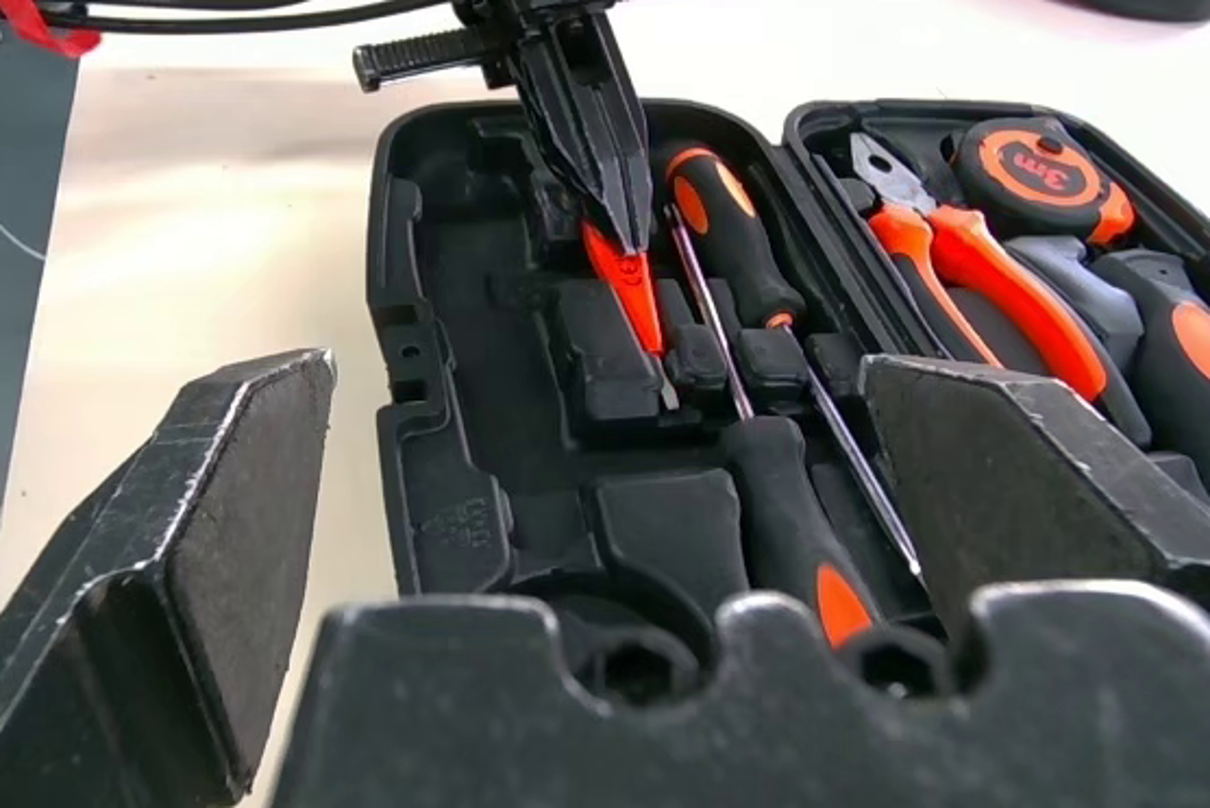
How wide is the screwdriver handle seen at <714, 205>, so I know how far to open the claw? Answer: 0.020 meters
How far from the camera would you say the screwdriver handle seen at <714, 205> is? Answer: 0.270 meters
